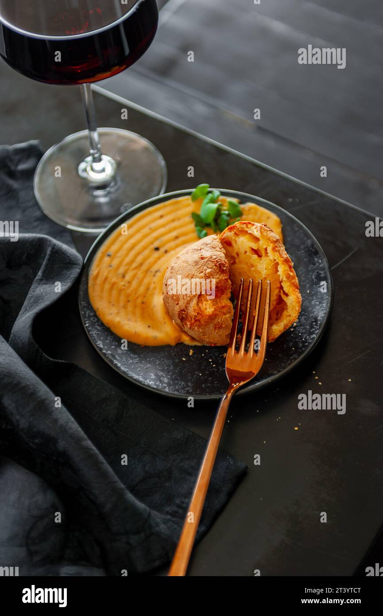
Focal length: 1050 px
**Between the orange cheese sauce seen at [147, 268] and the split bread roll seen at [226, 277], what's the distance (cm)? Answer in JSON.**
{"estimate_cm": 7.7}

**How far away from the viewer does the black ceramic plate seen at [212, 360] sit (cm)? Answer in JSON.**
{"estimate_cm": 65.9}

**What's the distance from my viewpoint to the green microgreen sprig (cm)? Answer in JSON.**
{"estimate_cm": 70.4}

